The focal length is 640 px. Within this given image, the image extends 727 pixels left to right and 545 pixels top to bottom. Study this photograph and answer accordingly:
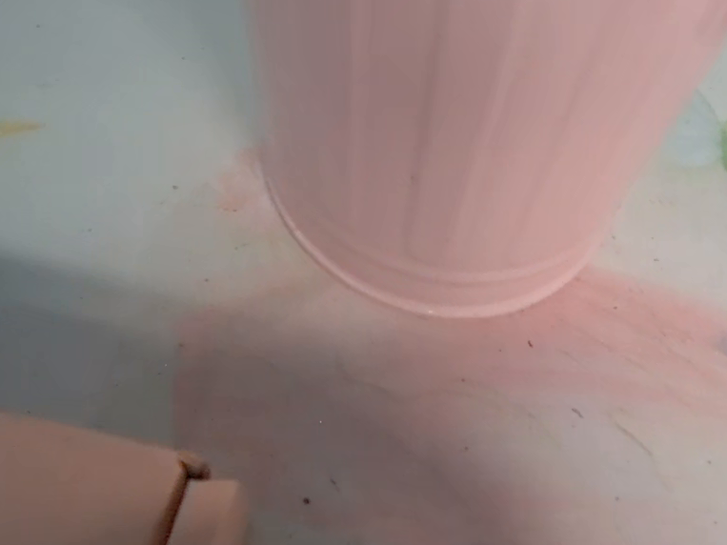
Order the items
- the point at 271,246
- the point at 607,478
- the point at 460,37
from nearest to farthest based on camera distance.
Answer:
the point at 460,37
the point at 607,478
the point at 271,246

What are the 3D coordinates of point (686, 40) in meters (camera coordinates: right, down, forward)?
(0.045, -0.029, 0.085)

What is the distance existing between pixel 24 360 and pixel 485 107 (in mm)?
110

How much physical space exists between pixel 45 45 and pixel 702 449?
7.45 inches

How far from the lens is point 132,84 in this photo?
0.179m

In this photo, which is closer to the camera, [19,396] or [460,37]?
[460,37]

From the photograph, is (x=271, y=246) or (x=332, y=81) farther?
(x=271, y=246)

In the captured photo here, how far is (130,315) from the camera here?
5.94 inches

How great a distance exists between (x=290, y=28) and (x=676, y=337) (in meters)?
0.113

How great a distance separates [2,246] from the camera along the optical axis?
0.518 feet

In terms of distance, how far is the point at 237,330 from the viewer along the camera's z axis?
0.150 m

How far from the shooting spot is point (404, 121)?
0.100 m

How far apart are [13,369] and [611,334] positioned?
0.133 meters

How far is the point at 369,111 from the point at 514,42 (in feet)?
0.090

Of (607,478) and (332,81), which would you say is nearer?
(332,81)

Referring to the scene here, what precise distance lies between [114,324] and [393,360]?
61mm

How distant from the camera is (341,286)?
15.5cm

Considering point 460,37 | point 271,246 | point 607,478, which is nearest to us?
point 460,37

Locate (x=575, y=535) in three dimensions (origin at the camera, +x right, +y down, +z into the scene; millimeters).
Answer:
(47, 54, 130)

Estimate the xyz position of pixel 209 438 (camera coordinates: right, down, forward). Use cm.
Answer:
(-3.1, 3.4, 13.9)

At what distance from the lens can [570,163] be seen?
0.339ft

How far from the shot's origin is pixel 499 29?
0.080 metres

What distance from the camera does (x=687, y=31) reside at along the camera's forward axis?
0.083m
